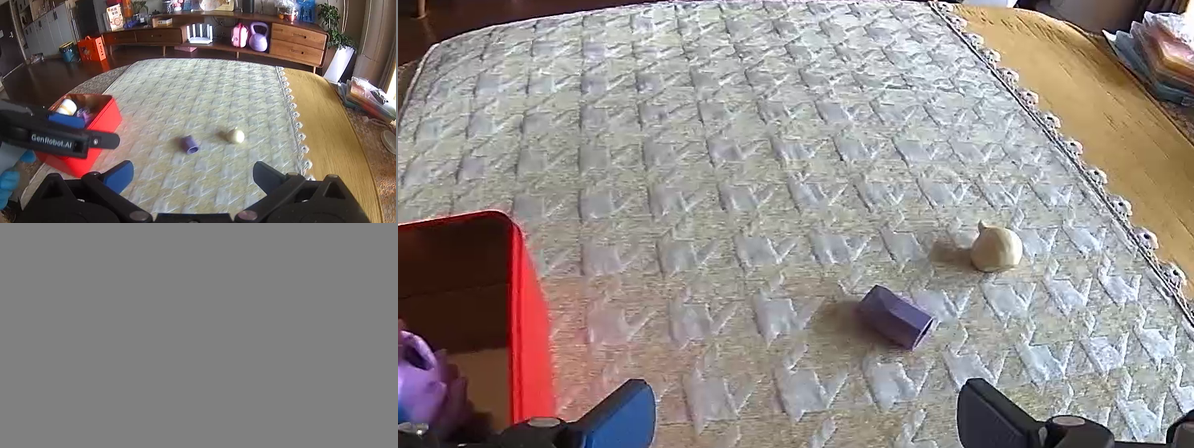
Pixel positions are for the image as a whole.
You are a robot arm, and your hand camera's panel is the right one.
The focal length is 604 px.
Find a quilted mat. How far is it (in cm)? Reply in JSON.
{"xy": [694, 129], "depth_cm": 40.7}
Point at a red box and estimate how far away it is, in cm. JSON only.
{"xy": [530, 305], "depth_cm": 24.2}
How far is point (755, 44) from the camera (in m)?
0.496
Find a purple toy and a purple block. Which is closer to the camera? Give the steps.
Purple toy: at (406, 369), depth ≈ 19.6 cm
Purple block: at (896, 317), depth ≈ 29.6 cm
Compare the depths: 19.6 < 29.6
Closer: purple toy
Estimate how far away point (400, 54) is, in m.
1.309
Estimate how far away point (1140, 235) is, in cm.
38.6
